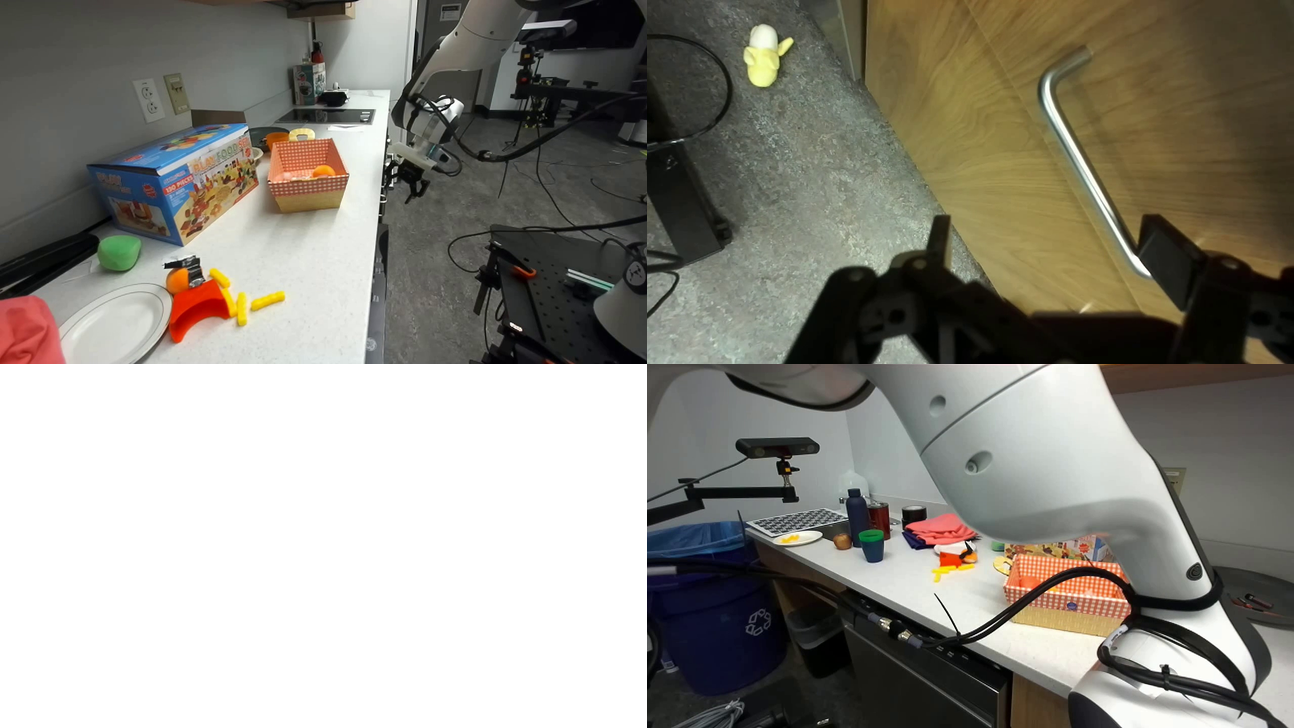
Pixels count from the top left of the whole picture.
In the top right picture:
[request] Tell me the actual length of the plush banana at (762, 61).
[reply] ~4.5 inches.
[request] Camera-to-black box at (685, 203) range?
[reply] ~25.7 inches.
